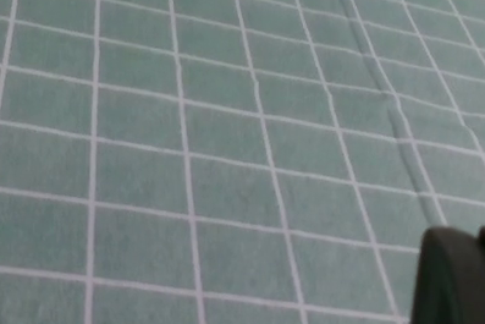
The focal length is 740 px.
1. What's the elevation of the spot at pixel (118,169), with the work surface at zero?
Its height is 0 centimeters.
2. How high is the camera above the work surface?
The camera is at 27 centimeters.
